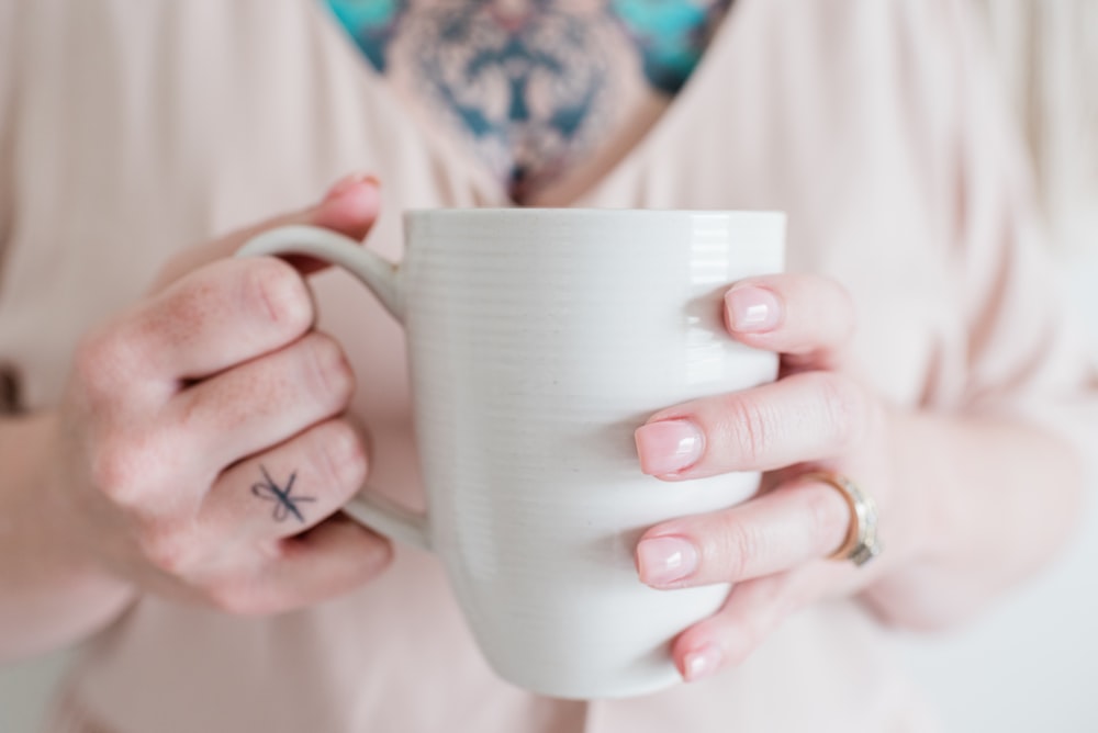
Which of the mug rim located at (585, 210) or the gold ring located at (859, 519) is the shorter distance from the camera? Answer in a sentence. Out of the mug rim located at (585, 210) and the gold ring located at (859, 519), closest to the camera is the mug rim.
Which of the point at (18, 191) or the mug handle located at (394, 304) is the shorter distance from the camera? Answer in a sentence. Out of the point at (18, 191) and the mug handle located at (394, 304), closest to the camera is the mug handle located at (394, 304).
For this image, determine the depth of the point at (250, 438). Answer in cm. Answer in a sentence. Looking through the camera, the point at (250, 438) is about 28.2 cm away.
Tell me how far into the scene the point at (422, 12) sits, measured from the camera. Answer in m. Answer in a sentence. The estimated depth of the point at (422, 12) from the camera is 0.400 m.
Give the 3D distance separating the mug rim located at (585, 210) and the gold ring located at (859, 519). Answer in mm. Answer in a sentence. The mug rim located at (585, 210) and the gold ring located at (859, 519) are 107 mm apart.
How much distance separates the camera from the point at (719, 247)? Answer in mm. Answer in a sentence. In this image, the depth of the point at (719, 247) is roughly 255 mm.
